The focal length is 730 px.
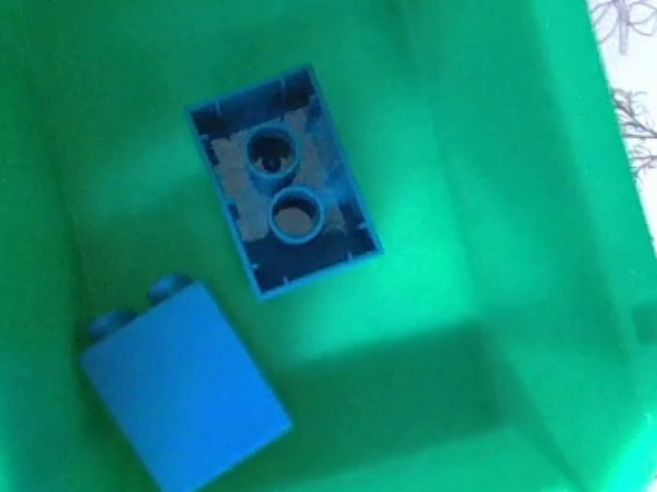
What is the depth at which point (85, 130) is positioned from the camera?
191 millimetres

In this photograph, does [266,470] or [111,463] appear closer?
[111,463]

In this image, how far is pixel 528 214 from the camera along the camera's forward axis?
0.147 m

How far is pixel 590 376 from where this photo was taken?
136 millimetres

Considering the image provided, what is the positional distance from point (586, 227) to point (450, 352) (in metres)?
0.078

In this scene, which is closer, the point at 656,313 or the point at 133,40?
the point at 656,313

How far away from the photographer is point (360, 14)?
0.650 feet

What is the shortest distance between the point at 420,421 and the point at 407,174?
0.216 feet

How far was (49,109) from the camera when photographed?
0.190 m

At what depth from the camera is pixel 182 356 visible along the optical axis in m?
0.158

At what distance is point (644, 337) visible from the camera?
4.74 inches

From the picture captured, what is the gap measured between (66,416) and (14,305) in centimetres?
2.6

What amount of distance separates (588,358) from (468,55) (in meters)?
0.069

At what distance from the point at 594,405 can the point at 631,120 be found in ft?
0.330

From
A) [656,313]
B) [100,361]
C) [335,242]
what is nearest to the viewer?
[656,313]

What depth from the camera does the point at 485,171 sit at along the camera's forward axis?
16.6 centimetres

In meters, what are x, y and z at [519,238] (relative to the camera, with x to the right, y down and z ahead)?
(0.040, -0.001, 0.155)

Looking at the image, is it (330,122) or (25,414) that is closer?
(25,414)

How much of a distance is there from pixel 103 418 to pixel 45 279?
3.6 centimetres

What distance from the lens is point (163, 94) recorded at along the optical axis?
7.62 inches

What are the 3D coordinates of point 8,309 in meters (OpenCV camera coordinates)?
(-0.057, 0.011, 0.130)

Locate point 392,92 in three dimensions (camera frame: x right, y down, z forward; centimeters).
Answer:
(1.7, -4.0, 19.7)

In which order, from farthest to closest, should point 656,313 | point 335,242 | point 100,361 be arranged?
point 335,242, point 100,361, point 656,313
